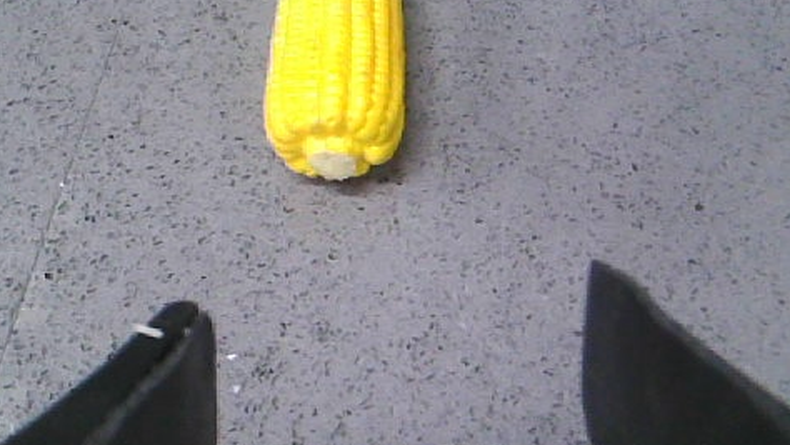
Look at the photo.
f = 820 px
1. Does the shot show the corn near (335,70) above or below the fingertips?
above
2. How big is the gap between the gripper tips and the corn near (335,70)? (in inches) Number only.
7.0
